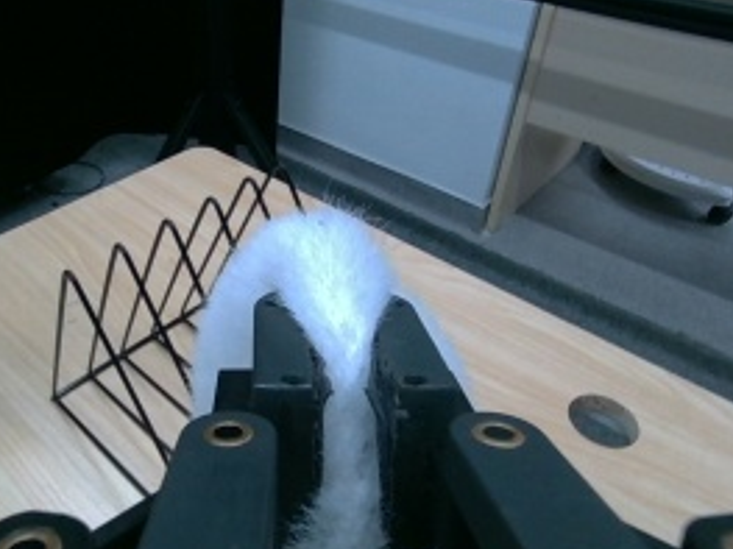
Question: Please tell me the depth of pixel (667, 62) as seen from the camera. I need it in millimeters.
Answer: Close to 1303 mm.

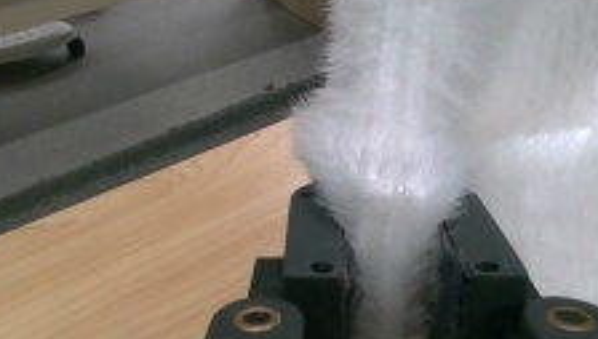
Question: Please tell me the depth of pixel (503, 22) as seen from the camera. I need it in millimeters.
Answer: Close to 94 mm.

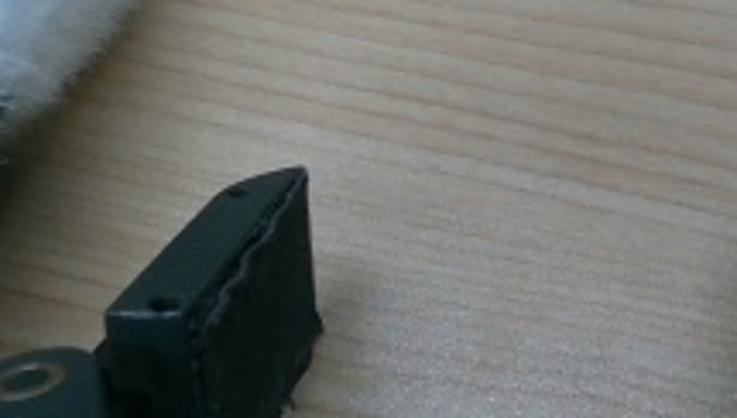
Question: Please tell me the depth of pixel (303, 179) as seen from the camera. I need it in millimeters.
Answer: Close to 90 mm.

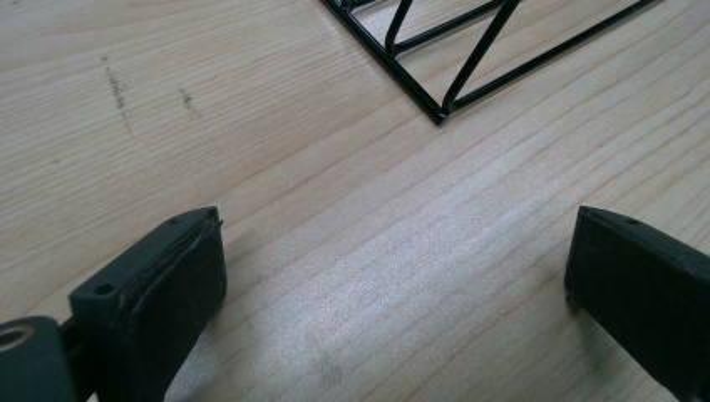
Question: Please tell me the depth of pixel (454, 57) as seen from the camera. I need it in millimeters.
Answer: Close to 136 mm.

